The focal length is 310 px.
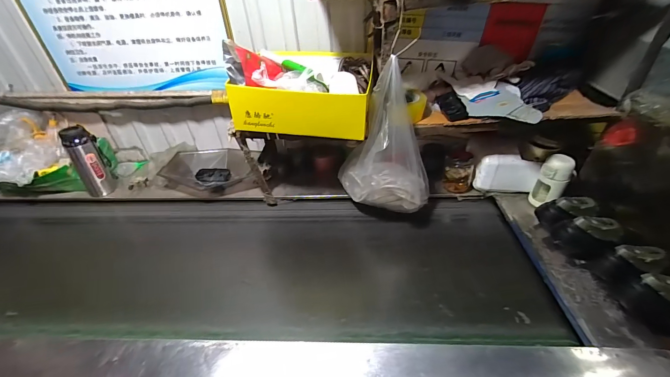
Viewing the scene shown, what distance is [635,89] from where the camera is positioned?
706mm

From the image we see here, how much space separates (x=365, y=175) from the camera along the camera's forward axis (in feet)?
2.71

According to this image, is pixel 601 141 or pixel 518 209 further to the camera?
pixel 518 209

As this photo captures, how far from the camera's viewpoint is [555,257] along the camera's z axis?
0.78 metres

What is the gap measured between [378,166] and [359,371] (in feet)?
1.48

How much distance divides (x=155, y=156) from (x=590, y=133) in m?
1.32

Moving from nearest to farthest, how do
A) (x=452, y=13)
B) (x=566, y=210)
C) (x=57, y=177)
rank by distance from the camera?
1. (x=566, y=210)
2. (x=452, y=13)
3. (x=57, y=177)

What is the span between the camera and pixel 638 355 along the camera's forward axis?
582mm

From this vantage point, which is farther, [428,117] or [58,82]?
[58,82]

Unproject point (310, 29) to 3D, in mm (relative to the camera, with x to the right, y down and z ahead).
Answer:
(-72, -466, 922)

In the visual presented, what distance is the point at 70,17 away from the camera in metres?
0.93

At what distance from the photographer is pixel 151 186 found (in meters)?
1.10

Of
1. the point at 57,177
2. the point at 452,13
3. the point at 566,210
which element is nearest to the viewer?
the point at 566,210

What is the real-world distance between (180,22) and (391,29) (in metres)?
0.65

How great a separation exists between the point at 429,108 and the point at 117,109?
104.2 centimetres

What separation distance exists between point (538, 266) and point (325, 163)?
0.68m

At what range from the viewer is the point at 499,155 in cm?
93.7

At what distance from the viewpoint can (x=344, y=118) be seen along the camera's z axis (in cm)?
73.2

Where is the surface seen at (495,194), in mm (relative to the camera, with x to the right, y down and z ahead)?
(505, 18, 985)

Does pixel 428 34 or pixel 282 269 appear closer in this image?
pixel 282 269

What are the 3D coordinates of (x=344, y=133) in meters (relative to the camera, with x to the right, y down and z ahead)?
(0.023, -0.130, 0.750)

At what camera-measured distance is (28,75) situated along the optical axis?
1.04m

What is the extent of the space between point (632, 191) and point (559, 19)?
0.49 meters
